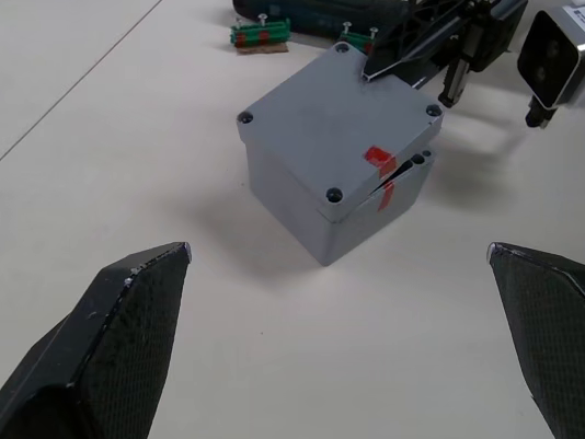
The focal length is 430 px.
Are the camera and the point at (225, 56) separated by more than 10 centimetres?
Yes.
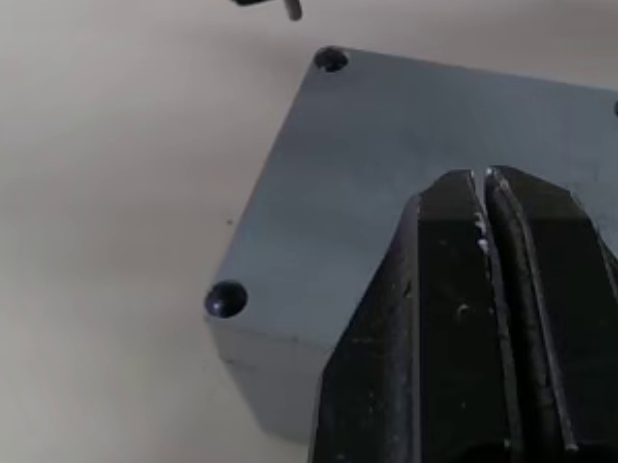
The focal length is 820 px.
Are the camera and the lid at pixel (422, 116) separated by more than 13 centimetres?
Yes.
